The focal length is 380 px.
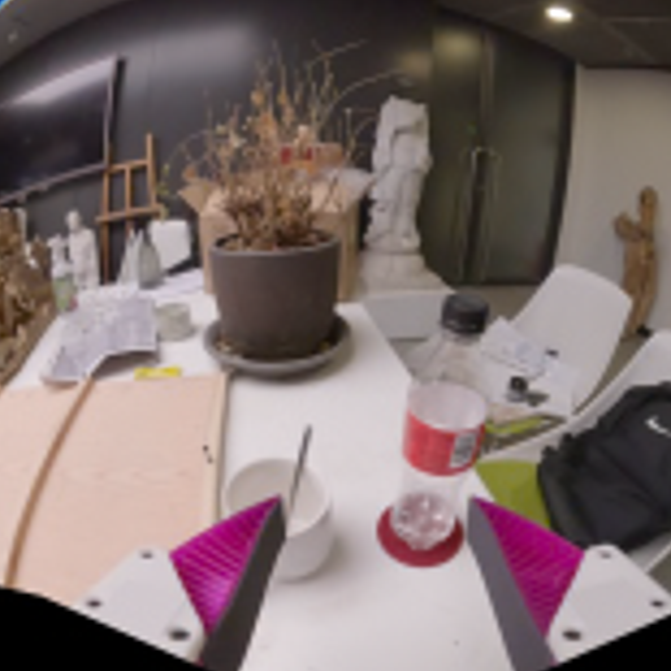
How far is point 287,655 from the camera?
220 millimetres

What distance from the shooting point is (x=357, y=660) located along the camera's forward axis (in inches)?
8.54

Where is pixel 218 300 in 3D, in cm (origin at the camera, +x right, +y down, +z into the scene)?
(-19.5, -5.9, 60.9)

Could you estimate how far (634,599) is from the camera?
51mm

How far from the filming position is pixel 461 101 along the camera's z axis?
8.676 feet

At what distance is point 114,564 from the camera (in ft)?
0.91

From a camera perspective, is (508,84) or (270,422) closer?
(270,422)

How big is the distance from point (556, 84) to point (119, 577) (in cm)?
431.2

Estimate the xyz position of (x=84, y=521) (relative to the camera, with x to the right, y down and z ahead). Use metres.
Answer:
(-0.298, 0.202, 0.318)

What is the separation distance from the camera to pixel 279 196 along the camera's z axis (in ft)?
1.90

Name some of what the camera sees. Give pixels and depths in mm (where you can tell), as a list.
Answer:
- black backpack (638,461): 537 mm
- red coaster (422,556): 310 mm
- white table (361,625): 248 mm
- clear plastic bottle (439,426)
- small white cup (292,530)

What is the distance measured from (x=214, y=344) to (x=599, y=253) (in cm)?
372.2

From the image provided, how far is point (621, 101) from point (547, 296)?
2.94 m

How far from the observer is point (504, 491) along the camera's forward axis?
708 millimetres

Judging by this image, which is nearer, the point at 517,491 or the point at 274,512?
the point at 274,512

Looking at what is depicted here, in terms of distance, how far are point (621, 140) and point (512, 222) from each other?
1.48 meters

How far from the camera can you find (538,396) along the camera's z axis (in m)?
0.96

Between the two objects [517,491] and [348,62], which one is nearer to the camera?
[517,491]
